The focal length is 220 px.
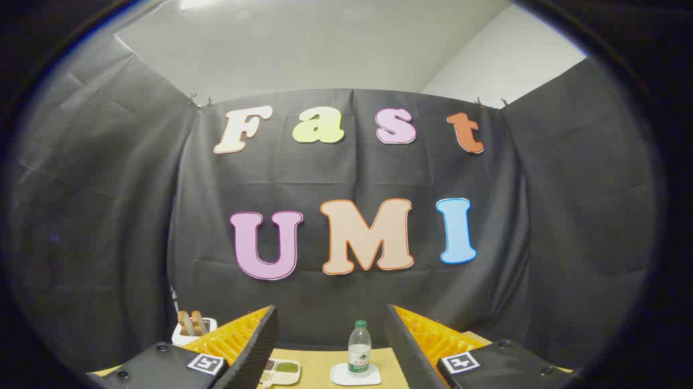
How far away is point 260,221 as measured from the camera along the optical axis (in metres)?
0.789

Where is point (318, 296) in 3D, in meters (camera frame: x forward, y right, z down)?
(0.708, -0.098, 0.419)

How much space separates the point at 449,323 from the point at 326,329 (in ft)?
1.656

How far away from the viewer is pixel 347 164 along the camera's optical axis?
2.938 feet

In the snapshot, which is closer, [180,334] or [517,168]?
[180,334]

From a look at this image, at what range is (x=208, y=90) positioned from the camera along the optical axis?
1941 millimetres

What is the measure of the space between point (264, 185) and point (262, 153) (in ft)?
0.569

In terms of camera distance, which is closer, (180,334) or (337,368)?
(180,334)

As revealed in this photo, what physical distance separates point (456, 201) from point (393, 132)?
0.453 meters

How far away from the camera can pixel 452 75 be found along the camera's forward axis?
5.608 ft

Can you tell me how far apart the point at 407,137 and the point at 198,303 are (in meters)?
1.242

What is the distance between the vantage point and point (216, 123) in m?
0.958

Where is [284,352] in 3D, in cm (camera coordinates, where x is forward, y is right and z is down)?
(55.0, -21.3, 61.6)

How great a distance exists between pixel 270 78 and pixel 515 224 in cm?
258.3

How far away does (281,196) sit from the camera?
83.1 centimetres

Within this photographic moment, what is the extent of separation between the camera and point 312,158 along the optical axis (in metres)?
0.902

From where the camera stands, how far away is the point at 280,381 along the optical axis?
0.347m

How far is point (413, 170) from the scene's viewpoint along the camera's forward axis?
2.990 feet

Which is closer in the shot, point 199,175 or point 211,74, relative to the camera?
point 199,175

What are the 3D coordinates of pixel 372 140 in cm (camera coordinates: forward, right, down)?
(95.0, 11.6, -27.6)

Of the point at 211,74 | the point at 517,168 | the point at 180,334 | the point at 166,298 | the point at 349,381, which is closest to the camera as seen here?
the point at 180,334

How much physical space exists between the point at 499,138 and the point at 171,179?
1.698 meters

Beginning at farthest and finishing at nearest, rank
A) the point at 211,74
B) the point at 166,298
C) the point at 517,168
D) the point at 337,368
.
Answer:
the point at 211,74 → the point at 517,168 → the point at 166,298 → the point at 337,368
